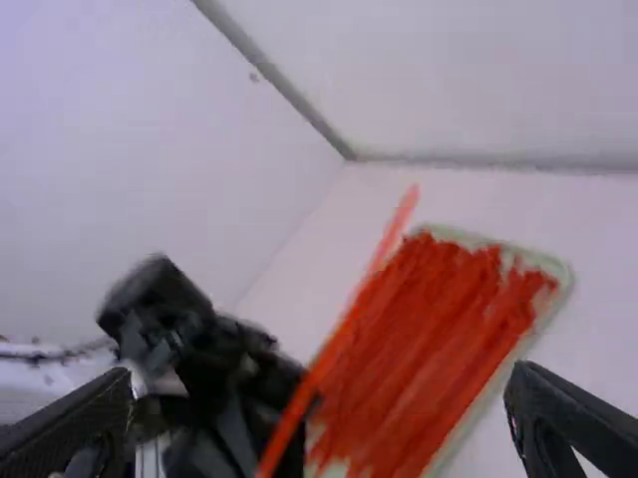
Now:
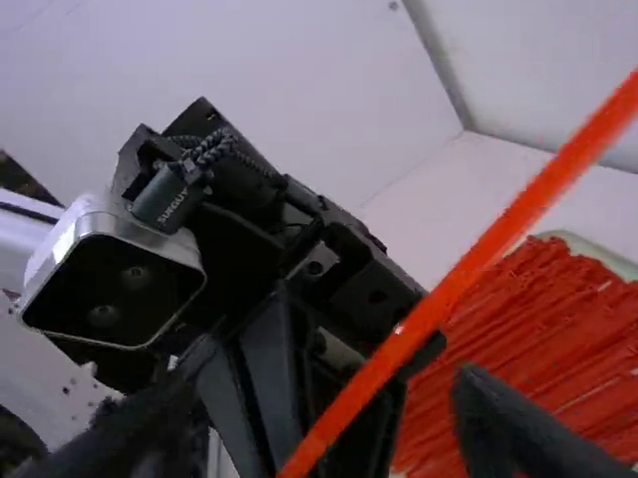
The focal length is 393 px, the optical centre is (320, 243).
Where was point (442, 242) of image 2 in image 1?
[346, 261]
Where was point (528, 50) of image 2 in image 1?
[366, 93]
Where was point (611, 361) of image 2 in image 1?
[469, 314]
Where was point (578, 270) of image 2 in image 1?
[440, 254]
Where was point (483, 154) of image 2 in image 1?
[365, 179]
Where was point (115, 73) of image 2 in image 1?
[18, 191]
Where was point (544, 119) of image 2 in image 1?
[398, 140]
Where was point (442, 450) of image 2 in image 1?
[371, 427]
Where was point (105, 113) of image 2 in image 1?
[16, 229]
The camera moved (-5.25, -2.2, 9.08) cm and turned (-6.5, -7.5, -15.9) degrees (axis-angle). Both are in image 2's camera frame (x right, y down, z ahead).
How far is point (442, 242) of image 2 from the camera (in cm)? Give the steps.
In image 1: (346, 261)
Lens distortion: small
Without the rotation = (346, 261) rotated by (6.5, 7.5, 15.9) degrees = (398, 231)
Disparity in x = 398 - 442 = -44 px
Pixels from centre = 398 - 320 = 78 px
Depth = (focal length * move right - pixels from centre * move ahead) / disparity = (393 * (-5.25) - 78 * 9.08) / (-44) = (-2063.25 - 708.24) / (-44) = -2771.49 / (-44) = 63.0 cm
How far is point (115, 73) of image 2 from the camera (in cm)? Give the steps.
In image 1: (18, 191)
Lens distortion: small
Without the rotation = (18, 191) rotated by (6.5, 7.5, 15.9) degrees = (114, 81)
Disparity in y = 81 - 73 = 8 px, too small to triangulate
Depth by eye ≈ 69.5 cm
